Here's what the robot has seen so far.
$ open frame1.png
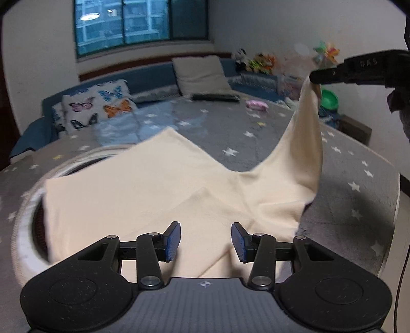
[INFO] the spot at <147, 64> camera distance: 1.82 m.
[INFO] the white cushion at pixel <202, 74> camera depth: 1.80 m.
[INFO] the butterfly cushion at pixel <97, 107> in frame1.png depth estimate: 1.21 m.
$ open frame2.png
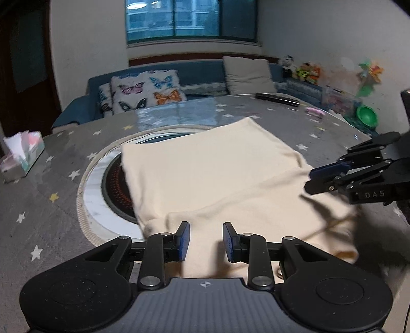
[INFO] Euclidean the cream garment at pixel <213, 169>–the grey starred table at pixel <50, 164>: 0.35 m.
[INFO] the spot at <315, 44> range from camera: 1.69 m.
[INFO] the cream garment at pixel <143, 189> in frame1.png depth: 0.26 m.
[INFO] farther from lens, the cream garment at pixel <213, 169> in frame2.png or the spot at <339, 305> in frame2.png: The cream garment at pixel <213, 169> in frame2.png.
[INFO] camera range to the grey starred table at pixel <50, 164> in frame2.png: 0.31 m.
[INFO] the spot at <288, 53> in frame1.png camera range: 1.64 m.
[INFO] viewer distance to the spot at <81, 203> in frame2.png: 0.23 m.
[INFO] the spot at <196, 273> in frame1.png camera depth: 0.16 m.
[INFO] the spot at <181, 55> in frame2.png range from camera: 1.93 m.
